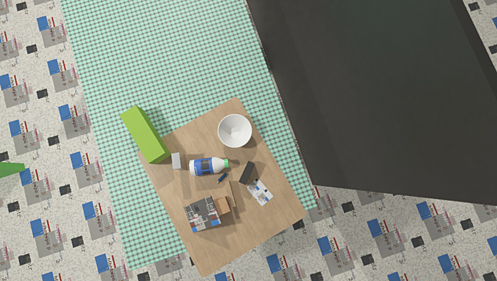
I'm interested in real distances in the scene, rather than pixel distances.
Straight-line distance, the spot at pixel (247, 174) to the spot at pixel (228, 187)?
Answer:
roughly 7.7 centimetres
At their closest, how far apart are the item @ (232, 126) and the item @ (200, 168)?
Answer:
roughly 4.5 centimetres
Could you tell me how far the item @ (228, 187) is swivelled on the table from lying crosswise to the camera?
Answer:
roughly 74 degrees
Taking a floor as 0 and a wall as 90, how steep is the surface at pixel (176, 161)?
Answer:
roughly 0 degrees
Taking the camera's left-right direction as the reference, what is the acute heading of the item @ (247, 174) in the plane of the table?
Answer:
roughly 65 degrees
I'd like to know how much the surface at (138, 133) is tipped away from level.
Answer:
roughly 0 degrees
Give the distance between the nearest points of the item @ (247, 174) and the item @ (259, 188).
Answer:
roughly 0.9 centimetres
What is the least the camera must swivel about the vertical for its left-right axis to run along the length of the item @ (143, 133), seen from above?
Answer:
roughly 57 degrees
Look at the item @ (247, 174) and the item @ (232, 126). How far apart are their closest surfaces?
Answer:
roughly 5.5 centimetres
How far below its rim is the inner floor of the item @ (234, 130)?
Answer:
roughly 4.7 centimetres
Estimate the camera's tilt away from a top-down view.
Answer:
roughly 8 degrees
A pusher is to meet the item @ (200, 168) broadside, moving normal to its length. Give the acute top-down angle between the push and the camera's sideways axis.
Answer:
roughly 82 degrees
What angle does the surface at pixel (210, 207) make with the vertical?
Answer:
roughly 58 degrees
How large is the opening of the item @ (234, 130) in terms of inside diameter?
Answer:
roughly 11.4 centimetres
